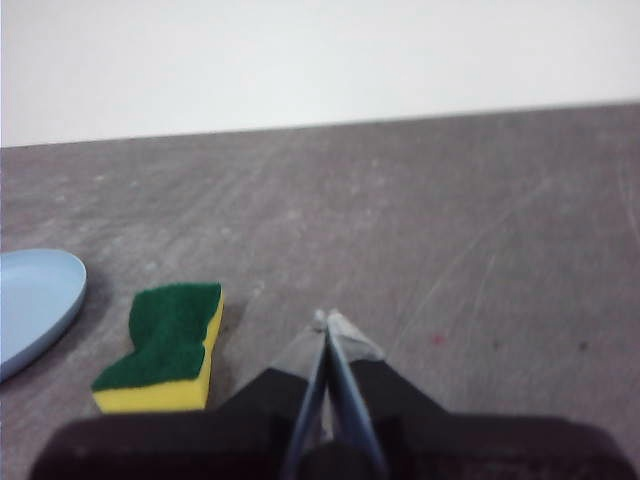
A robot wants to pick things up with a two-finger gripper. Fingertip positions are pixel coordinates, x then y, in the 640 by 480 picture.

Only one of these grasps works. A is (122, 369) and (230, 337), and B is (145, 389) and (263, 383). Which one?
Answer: A

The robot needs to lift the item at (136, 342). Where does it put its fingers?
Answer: [[115, 360], [225, 350]]

